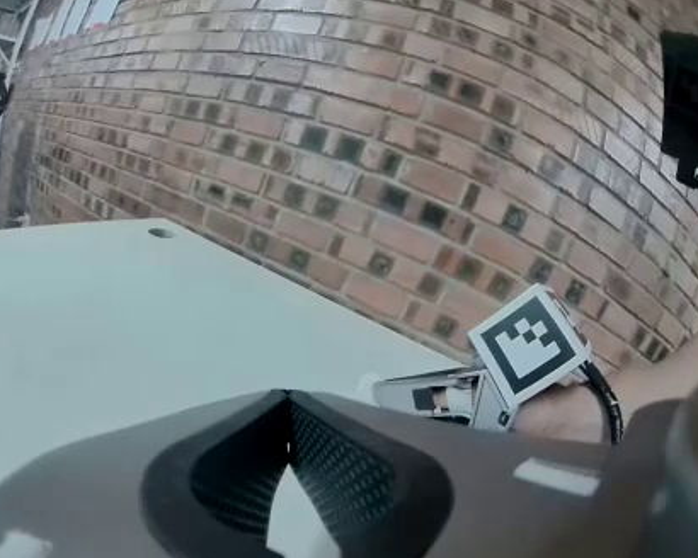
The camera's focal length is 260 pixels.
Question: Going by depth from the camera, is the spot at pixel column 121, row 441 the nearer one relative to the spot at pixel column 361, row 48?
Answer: yes

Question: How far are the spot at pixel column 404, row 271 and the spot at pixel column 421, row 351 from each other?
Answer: Somewhere around 15.6 cm.

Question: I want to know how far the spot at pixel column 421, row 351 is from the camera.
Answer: Looks like 49.6 cm.

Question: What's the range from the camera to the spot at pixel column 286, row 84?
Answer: About 43.9 cm.

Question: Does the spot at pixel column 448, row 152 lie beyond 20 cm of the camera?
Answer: yes

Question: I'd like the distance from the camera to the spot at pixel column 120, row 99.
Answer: 47.2 cm or so.

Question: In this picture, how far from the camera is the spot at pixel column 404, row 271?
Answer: I'd estimate 50.4 cm.

